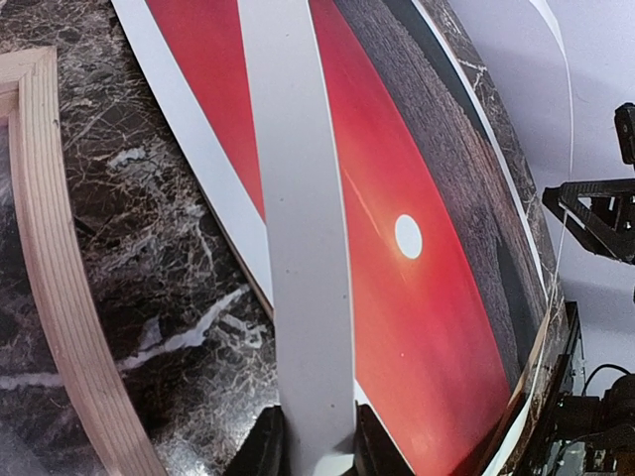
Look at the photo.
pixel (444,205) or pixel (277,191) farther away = pixel (444,205)
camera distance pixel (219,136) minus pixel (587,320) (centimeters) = -30.8
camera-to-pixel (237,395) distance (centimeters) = 12.7
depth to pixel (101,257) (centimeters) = 10.6
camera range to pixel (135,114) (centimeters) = 12.0
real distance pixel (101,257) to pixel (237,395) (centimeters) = 7.5
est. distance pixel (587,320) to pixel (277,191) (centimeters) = 62.6
